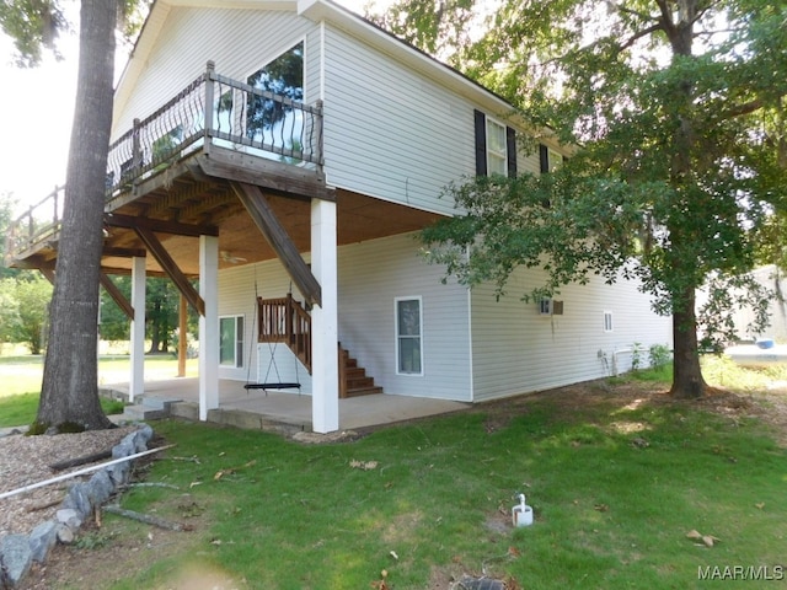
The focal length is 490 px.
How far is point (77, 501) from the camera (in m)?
3.836
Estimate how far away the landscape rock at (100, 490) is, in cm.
423.8
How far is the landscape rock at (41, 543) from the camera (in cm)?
320.3
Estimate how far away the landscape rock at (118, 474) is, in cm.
470.7
